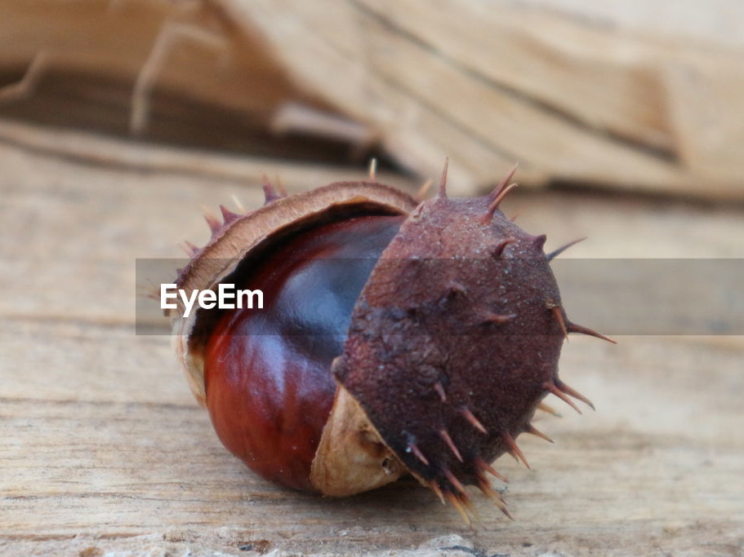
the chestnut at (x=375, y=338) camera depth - 149 millimetres
